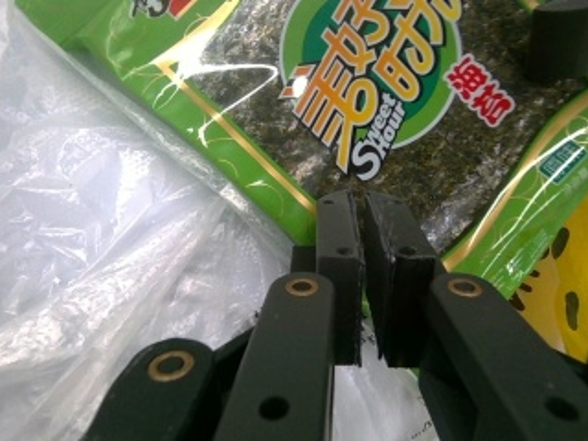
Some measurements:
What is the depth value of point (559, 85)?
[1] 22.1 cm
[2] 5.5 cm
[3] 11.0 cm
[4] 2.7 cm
[3] 11.0 cm
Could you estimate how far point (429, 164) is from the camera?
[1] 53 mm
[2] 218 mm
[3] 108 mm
[3] 108 mm
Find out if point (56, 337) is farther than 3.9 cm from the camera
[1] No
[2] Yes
[2] Yes
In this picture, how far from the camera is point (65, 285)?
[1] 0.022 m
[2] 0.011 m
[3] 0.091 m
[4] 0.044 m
[3] 0.091 m
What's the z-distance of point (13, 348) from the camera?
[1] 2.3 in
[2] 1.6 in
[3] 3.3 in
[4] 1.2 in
[3] 3.3 in
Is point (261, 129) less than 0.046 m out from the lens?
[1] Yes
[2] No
[2] No
